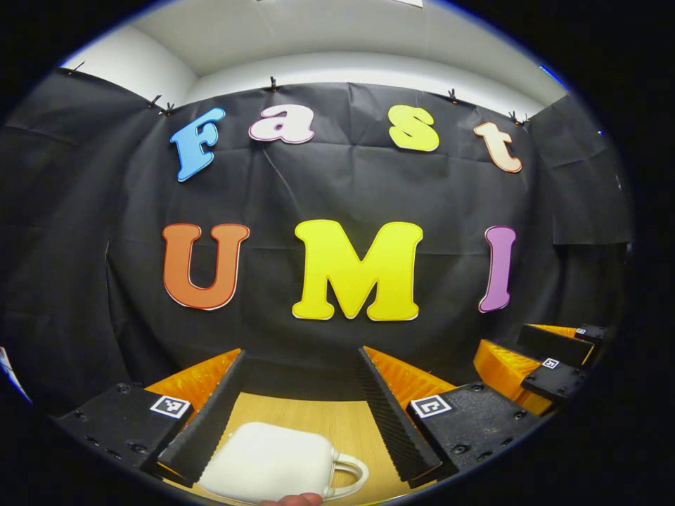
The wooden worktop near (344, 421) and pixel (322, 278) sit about 49 cm from each other.
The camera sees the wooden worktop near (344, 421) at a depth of 47 cm.
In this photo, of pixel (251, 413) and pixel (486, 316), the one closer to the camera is pixel (251, 413).
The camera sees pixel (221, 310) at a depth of 56 cm.
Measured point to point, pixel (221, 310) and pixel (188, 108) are 100 cm apart.
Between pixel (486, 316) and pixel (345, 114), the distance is 89 cm.
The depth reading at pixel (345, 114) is 62 cm.
